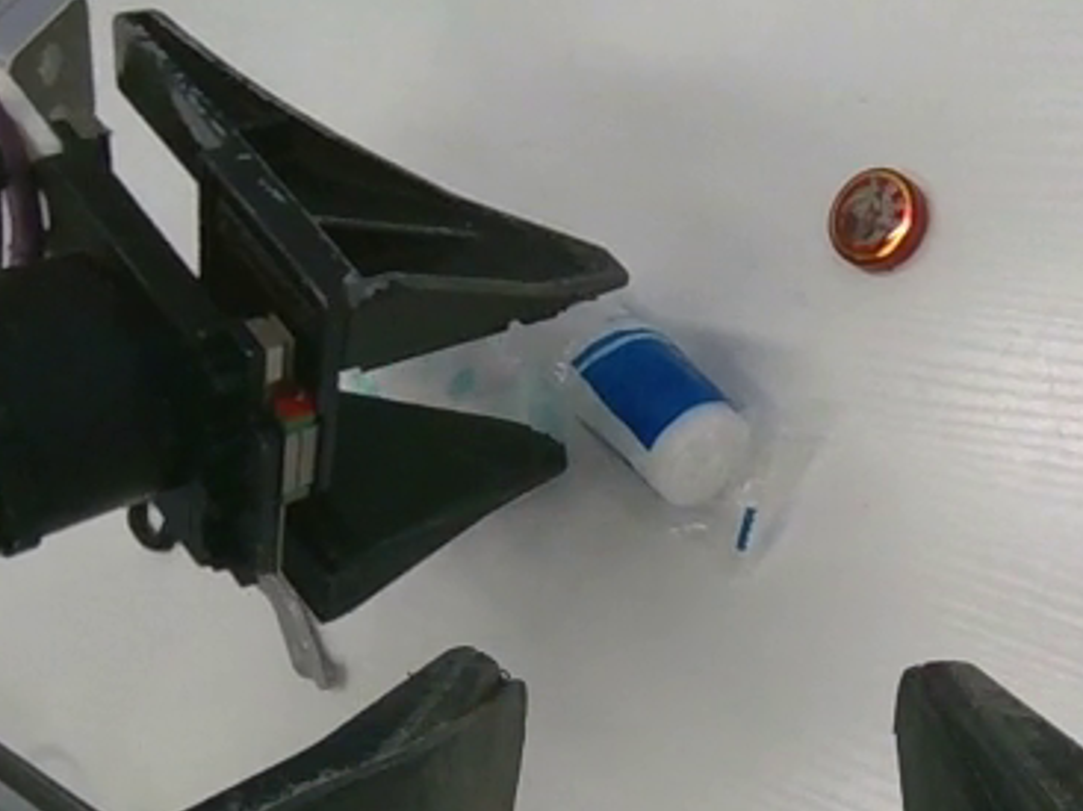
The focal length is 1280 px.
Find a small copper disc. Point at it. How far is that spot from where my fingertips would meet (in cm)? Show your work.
Where the fingertips would meet: at (703, 690), depth ≈ 14.9 cm
Small copper disc: at (877, 213), depth ≈ 32.8 cm
Ahead = object depth − fingertip depth = 32.8 − 14.9 = 17.9 cm
Right of the fingertips ≈ 4.2 cm
Down from the fingertips ≈ -10.1 cm
Straight-line distance = √(ahead² + right² + down²) = √(17.9² + 4.2² + (-10.1)²) = 21.0 cm
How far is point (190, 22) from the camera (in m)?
0.53
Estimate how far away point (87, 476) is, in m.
0.27
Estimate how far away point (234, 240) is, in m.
0.26
